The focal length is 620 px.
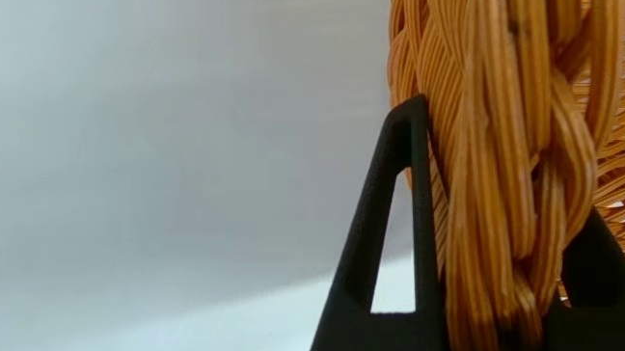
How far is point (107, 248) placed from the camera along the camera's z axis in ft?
0.689

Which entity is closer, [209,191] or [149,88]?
[149,88]

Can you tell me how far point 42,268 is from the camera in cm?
20.7

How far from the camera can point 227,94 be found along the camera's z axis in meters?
0.197

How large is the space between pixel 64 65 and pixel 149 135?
0.100 feet

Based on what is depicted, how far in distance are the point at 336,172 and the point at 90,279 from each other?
0.086 meters

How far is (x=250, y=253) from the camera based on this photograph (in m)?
0.228

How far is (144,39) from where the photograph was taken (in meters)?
0.182

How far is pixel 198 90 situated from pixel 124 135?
25 mm

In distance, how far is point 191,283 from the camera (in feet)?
0.742

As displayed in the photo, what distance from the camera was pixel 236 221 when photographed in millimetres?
220

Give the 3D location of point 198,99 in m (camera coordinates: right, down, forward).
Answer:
(-0.033, -0.023, 0.195)

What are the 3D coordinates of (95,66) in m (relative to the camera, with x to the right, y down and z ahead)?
(-0.058, -0.030, 0.182)

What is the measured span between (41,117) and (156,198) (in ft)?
0.134

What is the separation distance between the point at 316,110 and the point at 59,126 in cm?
7.5

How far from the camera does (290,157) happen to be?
0.704 feet

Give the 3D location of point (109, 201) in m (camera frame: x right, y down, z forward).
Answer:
(-0.060, 0.007, 0.203)

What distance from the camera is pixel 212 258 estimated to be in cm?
22.4

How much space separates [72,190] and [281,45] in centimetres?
7.4
